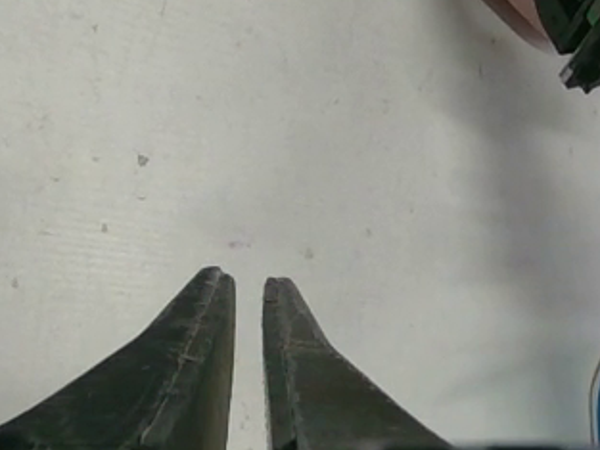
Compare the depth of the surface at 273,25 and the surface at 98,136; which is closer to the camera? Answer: The surface at 98,136, it seems.
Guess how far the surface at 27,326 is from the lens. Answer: It's roughly 27.0 centimeters from the lens.
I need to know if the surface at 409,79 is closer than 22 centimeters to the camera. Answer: No
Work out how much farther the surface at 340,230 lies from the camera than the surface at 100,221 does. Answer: The gap is 9.2 centimeters.
